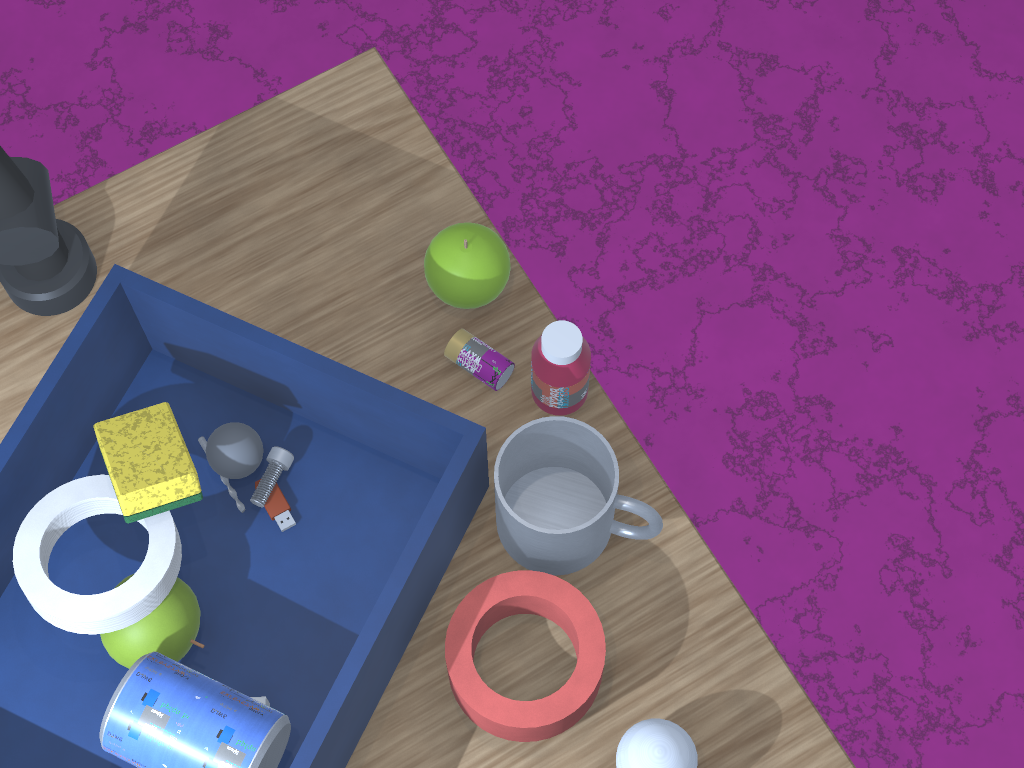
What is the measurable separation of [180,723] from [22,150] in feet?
4.17

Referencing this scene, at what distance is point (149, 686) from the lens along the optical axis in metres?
1.15

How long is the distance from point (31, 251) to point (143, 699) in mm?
356

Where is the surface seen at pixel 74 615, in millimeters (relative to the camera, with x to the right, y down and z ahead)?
(-297, 157, 1167)

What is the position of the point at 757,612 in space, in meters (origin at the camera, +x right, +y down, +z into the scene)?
(0.281, 0.262, 1.972)

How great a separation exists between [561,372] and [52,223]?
0.39m

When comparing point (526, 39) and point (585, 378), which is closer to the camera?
point (585, 378)

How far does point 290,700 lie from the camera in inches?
48.92

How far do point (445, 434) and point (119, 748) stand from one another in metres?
0.31

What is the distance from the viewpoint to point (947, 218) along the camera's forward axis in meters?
2.17

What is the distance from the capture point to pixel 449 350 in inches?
52.41

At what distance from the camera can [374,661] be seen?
1.17 meters

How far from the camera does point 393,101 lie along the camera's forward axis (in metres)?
1.45

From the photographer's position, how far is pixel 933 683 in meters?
1.94

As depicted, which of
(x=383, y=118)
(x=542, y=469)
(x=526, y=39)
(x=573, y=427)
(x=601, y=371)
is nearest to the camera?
(x=573, y=427)

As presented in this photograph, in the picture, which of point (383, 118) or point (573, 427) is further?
point (383, 118)

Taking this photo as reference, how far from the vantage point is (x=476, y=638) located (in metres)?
1.24
